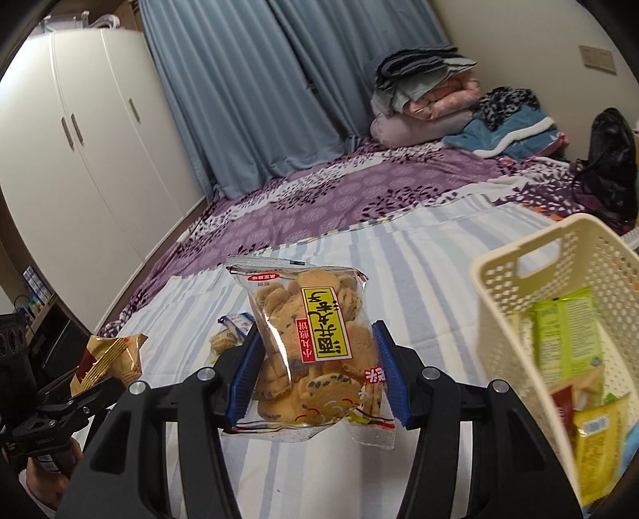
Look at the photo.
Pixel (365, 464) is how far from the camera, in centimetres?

Roughly 16.3 cm.

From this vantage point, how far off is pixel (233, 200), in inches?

58.5 in, roughly.

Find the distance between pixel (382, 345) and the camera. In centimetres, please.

It's about 9.2 cm away.

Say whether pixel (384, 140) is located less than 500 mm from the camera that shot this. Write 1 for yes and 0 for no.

0

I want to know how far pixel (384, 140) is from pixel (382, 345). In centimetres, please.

Approximately 130.8 cm.

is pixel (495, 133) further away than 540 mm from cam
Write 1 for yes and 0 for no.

1

